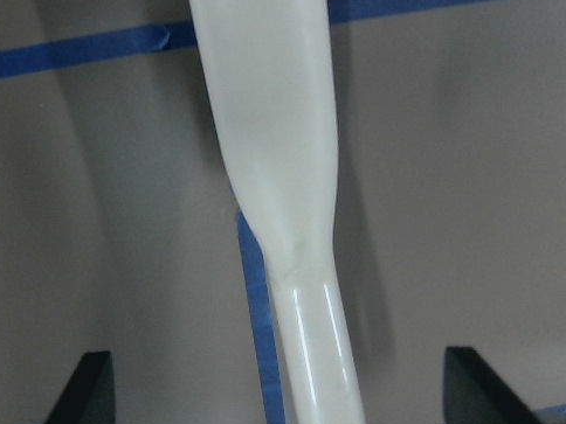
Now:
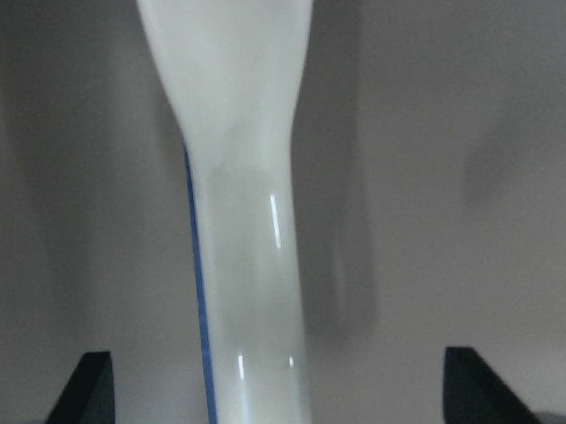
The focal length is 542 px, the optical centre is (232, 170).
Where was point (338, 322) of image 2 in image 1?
[366, 351]
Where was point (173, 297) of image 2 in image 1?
[236, 348]
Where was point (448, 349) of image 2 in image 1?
on the gripper
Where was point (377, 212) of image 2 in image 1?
[387, 265]
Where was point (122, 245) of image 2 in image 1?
[194, 314]
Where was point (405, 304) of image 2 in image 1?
[416, 330]
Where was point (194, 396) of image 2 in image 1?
out of view
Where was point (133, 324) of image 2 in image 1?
[206, 373]
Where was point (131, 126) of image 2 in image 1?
[198, 226]
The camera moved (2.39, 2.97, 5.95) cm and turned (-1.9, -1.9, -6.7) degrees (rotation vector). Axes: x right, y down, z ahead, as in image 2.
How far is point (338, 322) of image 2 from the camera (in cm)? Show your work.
Same point in image 1: (366, 351)
Lens distortion: small
Without the rotation = (366, 351) rotated by (1.9, 1.9, 6.7) degrees = (363, 348)
Disparity in y = 348 - 322 = 26 px
Pixels from centre = 348 - 170 = 178 px
Depth = (focal length × move down - pixels from centre × move ahead) / disparity = (542 × 2.97 - 178 × 5.95) / 26 = (1609.74 - 1059.1) / 26 = 550.64 / 26 = 21.2 cm
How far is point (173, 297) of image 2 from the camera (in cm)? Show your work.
Same point in image 1: (236, 348)
Lens distortion: small
Without the rotation = (236, 348) rotated by (1.9, 1.9, 6.7) degrees = (234, 329)
Disparity in x = 234 - 173 = 61 px
Pixels from centre = 234 - 232 = 2 px
Depth = (focal length × move right - pixels from centre × move ahead) / disparity = (542 × 2.39 - 2 × 5.95) / 61 = (1295.38 - 11.9) / 61 = 1283.48 / 61 = 21.0 cm
